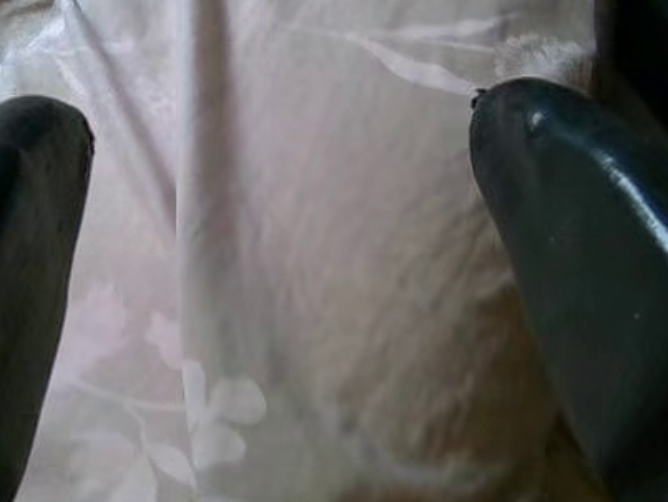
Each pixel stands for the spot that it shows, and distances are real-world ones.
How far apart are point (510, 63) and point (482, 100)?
0.790 ft

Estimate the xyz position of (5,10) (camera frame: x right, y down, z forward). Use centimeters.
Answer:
(-29.1, -21.2, 55.7)

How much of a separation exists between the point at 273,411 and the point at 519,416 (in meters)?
0.083

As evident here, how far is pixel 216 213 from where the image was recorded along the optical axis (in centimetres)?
27.1

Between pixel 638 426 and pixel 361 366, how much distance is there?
0.528ft

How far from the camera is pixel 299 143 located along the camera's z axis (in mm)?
296

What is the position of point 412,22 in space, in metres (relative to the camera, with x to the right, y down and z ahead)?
(0.041, -0.120, 0.349)

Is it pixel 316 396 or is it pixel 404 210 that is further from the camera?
pixel 404 210

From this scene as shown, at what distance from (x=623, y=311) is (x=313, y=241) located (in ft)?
0.640

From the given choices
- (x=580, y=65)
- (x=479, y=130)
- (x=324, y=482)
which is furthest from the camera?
(x=580, y=65)

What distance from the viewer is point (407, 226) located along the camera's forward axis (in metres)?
0.263

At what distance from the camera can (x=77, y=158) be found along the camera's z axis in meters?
0.091

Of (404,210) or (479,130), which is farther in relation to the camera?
(404,210)

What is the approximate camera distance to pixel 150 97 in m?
0.329

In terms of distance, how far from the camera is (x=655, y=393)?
0.217 feet

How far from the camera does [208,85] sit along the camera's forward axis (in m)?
0.326

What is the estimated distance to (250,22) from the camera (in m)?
0.363

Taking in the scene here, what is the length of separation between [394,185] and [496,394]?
0.093 m

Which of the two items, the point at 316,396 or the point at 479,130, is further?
the point at 316,396

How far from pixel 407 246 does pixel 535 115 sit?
17.4 cm

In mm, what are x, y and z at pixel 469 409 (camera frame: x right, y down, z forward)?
(43, 52, 225)

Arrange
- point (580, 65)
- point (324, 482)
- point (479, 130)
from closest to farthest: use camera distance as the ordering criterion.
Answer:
point (479, 130) < point (324, 482) < point (580, 65)

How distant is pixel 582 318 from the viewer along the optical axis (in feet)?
0.248
